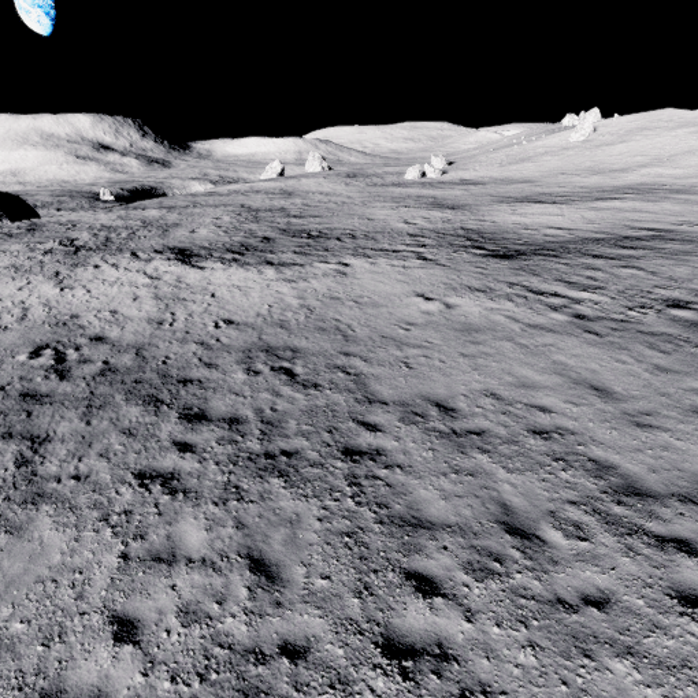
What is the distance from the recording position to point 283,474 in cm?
847

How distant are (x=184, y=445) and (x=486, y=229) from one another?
30.4m

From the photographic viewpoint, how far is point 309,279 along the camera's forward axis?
72.1 feet

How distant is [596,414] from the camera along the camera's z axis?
10.1m

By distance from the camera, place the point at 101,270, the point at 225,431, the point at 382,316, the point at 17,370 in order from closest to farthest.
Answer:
the point at 225,431
the point at 17,370
the point at 382,316
the point at 101,270

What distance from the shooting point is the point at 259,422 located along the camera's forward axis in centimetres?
1022

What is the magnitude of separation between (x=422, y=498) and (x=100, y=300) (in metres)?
18.1

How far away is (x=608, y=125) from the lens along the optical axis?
259 feet

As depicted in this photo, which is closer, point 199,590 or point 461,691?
point 461,691

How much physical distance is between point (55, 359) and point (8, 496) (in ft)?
22.9

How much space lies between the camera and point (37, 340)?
15.6 metres

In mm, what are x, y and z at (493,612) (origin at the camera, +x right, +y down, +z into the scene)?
(1946, 3554, 5694)

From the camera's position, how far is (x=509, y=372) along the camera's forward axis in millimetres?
12094

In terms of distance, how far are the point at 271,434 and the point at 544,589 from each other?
19.8ft

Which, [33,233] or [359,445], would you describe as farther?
[33,233]

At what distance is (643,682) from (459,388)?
282 inches

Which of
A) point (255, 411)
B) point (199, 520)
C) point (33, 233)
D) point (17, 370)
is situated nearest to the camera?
point (199, 520)

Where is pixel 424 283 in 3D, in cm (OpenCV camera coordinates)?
(354, -299, 2061)

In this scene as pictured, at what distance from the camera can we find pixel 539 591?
19.5 feet

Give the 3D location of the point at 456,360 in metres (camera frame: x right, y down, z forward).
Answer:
(3.18, 0.36, 12.93)

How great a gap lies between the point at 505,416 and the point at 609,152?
243ft

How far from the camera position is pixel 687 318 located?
1547 centimetres

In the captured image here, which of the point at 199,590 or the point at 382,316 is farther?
the point at 382,316
